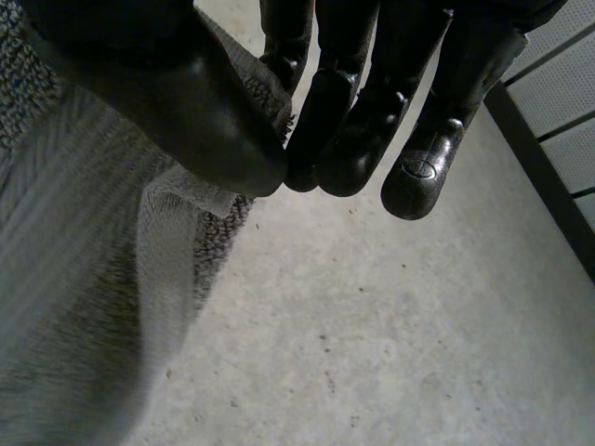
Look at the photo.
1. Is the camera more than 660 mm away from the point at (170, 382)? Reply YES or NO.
NO.
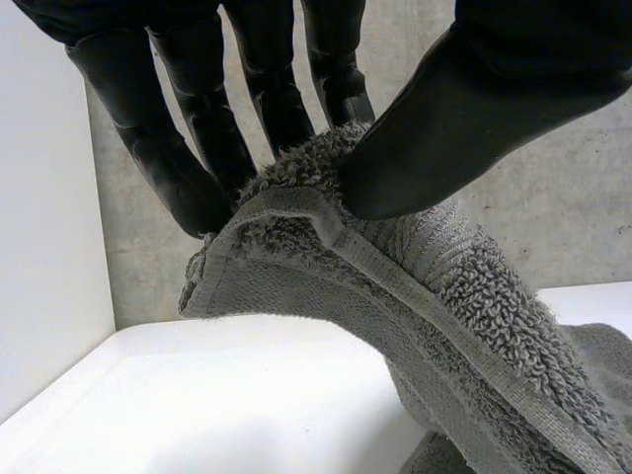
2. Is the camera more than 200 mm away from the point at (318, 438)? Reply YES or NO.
YES.
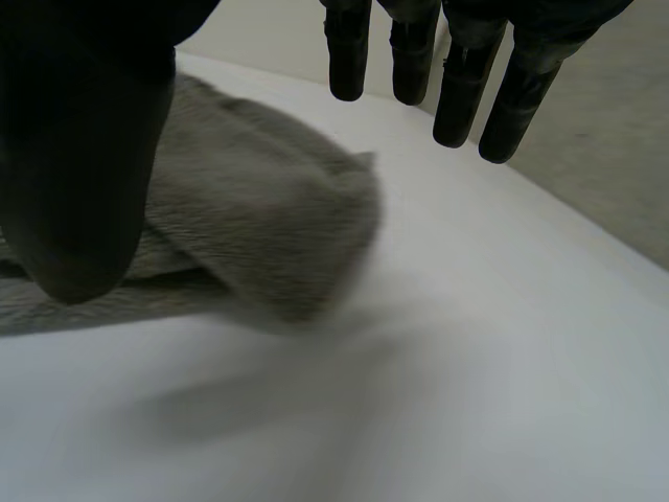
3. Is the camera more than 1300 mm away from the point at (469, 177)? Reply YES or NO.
NO.
